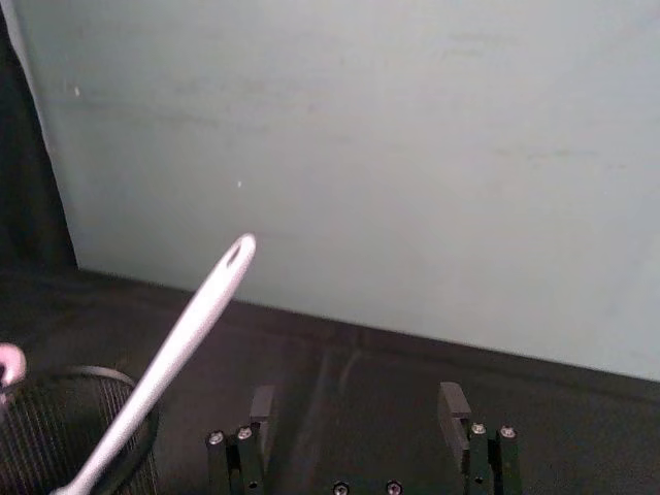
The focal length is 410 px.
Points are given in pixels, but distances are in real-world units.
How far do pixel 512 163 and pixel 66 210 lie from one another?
87.3cm

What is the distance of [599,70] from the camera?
0.535 meters

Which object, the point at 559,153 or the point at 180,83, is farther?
the point at 180,83

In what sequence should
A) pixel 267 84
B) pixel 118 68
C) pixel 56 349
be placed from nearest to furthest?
1. pixel 56 349
2. pixel 267 84
3. pixel 118 68

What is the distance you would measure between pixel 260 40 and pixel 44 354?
51.5 cm

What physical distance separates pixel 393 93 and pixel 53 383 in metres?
0.559

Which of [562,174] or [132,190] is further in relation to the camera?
[132,190]

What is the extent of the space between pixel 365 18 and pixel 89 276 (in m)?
0.502

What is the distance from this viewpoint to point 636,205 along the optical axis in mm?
589

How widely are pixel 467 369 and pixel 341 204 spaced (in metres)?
0.399

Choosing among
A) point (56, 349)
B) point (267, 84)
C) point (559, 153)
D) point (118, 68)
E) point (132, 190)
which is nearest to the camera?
point (56, 349)

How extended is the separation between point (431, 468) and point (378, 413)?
56 millimetres

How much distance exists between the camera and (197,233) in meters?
0.795

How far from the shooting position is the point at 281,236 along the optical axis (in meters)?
0.752

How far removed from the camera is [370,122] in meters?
0.632

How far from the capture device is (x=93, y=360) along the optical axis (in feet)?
1.184

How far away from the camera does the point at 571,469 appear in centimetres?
27.5

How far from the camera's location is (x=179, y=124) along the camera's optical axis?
71.4cm

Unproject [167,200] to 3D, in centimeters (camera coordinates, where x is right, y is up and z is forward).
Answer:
(-31.3, 9.2, 78.3)

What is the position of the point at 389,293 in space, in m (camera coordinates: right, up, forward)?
(0.109, -0.083, 0.745)

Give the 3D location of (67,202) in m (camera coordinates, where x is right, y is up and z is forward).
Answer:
(-0.553, 0.096, 0.850)

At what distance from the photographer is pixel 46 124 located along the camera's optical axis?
788mm
